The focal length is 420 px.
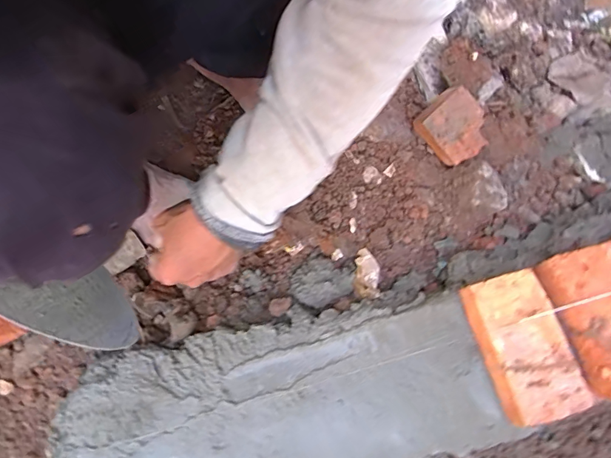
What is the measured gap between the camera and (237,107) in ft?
2.016

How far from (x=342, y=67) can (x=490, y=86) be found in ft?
1.670

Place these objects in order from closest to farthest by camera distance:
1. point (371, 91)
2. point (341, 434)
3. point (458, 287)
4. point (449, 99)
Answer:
point (371, 91) → point (341, 434) → point (458, 287) → point (449, 99)

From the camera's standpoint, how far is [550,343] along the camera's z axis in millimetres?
460

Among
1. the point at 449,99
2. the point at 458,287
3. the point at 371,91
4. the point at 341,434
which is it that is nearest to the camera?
the point at 371,91

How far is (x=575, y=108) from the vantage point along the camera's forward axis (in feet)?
2.213

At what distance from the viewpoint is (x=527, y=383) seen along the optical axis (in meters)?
0.448

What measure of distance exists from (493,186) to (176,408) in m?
0.496

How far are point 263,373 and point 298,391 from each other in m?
0.045

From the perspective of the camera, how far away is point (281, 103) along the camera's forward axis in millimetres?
286

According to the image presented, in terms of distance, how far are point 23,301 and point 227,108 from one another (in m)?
0.374

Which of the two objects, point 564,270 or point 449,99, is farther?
point 449,99

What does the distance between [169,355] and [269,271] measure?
6.40 inches

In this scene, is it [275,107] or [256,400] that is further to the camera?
[256,400]

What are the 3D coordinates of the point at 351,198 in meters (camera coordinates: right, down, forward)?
(0.064, -0.043, 0.588)

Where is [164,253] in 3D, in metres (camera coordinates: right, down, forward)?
(-0.130, 0.023, 0.381)

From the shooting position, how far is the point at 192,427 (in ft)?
1.517

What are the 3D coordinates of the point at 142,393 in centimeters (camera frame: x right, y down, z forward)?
(-18.3, 18.4, 46.6)

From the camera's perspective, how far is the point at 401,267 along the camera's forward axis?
57.0cm

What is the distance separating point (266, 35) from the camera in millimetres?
475

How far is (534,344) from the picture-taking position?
1.507ft

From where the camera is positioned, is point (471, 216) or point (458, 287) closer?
point (458, 287)

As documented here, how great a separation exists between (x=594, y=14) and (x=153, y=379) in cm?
93.2
